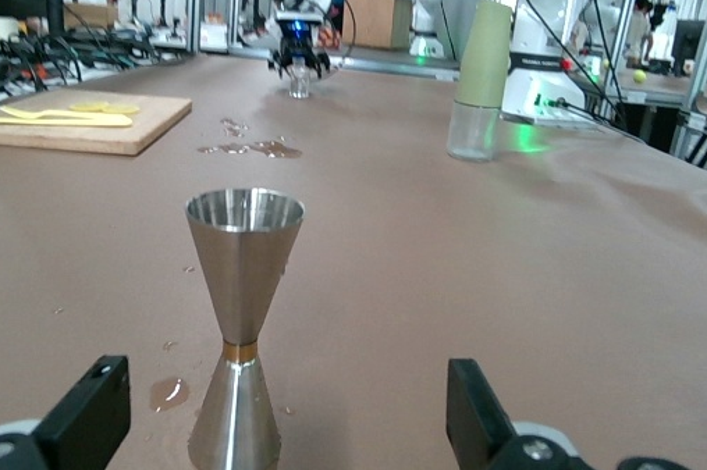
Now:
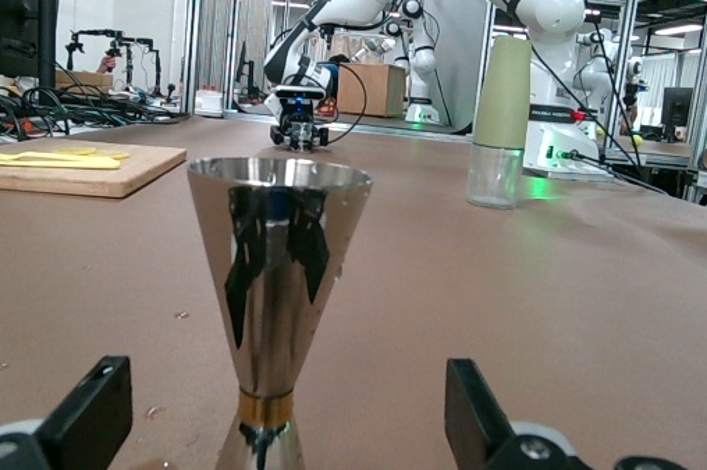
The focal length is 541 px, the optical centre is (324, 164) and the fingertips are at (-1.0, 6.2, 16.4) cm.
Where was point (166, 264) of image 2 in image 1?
[175, 222]
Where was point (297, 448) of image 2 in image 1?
[260, 374]
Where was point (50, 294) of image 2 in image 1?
[85, 250]
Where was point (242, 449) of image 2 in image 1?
[226, 374]
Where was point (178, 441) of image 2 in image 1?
[187, 365]
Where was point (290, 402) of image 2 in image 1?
[255, 347]
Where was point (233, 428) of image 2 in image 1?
[220, 361]
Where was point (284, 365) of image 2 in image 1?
[251, 325]
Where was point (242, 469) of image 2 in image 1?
[226, 386]
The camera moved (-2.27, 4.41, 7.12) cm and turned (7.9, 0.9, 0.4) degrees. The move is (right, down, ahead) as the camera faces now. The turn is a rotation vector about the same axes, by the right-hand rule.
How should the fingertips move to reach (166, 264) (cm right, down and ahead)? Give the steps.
Same point in image 1: (175, 222)
Lens distortion: small
Without the rotation = (175, 222) rotated by (-7.9, -0.9, -0.4) degrees = (163, 301)
Disparity in y = 301 - 264 = 37 px
Pixels from centre = 301 - 164 = 137 px
Depth = (focal length · move down - pixels from centre · move ahead) / disparity = (541 · 4.41 - 137 · 7.12) / 37 = (2385.81 - 975.44) / 37 = 1410.37 / 37 = 38.1 cm
Right of the camera = (x - centre x) · depth / focal length = (166 - 324) · 38.1 / 541 = -11.1 cm
Down from the camera = (y - centre y) · depth / focal length = (264 - 164) · 38.1 / 541 = 7.0 cm
Offset = (right, down, depth) - fingertips = (-11.1, 7.0, 38.1) - (-1.0, 6.2, 16.4) = (-10.1, 0.8, 21.7) cm
Would the fingertips close on that exact spot? no
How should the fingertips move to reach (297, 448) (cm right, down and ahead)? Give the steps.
Same point in image 1: (260, 374)
Lens distortion: small
Without the rotation = (260, 374) rotated by (-7.9, -0.9, -0.4) degrees = (249, 466)
Disparity in x = 249 - 297 = -48 px
Pixels from centre = 249 - 324 = -75 px
Depth = (focal length · move right - pixels from centre · move ahead) / disparity = (541 · (-2.27) - (-75) · 7.12) / (-48) = (-1228.07 - (-534)) / (-48) = -694.07 / (-48) = 14.5 cm
Right of the camera = (x - centre x) · depth / focal length = (297 - 324) · 14.5 / 541 = -0.7 cm
Down from the camera = (y - centre y) · depth / focal length = (448 - 164) · 14.5 / 541 = 7.6 cm
Offset = (right, down, depth) - fingertips = (-0.7, 7.6, 14.5) - (-1.0, 6.2, 16.4) = (0.3, 1.4, -1.9) cm
Would the fingertips close on that exact spot? maybe
